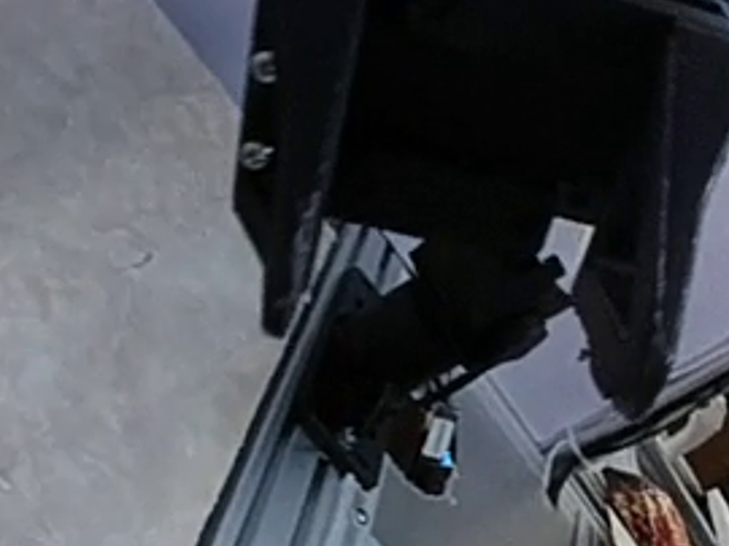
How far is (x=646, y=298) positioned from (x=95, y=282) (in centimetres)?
31.4

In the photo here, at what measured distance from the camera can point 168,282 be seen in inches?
19.07

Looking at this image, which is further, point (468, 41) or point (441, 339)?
point (441, 339)

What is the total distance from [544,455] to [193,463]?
50.1 cm

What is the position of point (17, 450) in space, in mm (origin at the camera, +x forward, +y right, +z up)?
(330, -126, -65)

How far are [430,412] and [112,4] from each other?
13.90 inches

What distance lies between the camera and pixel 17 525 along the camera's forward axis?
31.1 cm

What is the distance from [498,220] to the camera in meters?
0.212

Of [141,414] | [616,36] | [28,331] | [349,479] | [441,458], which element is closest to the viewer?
[616,36]

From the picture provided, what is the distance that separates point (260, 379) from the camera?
20.07 inches

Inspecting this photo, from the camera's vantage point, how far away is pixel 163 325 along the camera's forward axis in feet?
1.499

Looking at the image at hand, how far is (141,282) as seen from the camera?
1.516ft

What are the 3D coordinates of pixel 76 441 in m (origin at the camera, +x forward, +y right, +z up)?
(0.361, -0.113, -0.067)

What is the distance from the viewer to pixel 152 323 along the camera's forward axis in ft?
1.485

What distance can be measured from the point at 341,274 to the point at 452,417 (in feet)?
0.426

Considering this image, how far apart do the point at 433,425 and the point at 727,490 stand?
959mm

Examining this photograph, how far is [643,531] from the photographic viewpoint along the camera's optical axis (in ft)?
3.026

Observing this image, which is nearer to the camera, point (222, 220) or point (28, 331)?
point (28, 331)

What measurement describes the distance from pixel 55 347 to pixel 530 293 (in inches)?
10.67

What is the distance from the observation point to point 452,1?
0.614 feet

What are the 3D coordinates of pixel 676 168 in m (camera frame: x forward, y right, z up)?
(0.183, 0.062, 0.021)

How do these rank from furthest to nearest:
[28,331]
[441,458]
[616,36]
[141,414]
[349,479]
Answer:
[441,458]
[349,479]
[141,414]
[28,331]
[616,36]

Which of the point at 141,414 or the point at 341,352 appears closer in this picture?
the point at 141,414
